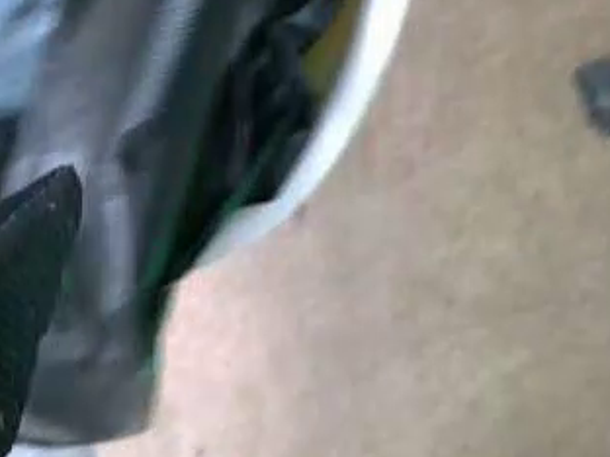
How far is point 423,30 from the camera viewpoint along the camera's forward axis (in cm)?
55.2

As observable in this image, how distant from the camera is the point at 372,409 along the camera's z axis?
57.5cm

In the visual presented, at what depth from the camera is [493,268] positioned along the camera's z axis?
1.694 ft

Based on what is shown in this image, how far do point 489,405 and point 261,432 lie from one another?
235mm

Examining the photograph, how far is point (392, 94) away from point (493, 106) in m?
0.09

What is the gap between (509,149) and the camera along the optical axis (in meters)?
0.51

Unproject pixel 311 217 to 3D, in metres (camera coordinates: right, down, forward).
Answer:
(0.006, -0.009, 0.614)

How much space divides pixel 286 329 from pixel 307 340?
0.088ft

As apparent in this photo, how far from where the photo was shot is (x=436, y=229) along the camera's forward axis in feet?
1.78

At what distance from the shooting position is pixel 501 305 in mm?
512

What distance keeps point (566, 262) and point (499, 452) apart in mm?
124

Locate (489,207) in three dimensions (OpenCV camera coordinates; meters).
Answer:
(0.149, -0.013, 0.518)

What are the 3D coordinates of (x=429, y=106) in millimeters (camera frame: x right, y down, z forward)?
(107, -80, 548)

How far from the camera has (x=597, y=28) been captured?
18.64 inches

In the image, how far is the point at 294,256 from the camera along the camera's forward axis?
2.050 ft

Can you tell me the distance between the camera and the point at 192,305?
2.292 ft

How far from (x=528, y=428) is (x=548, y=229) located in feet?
0.38
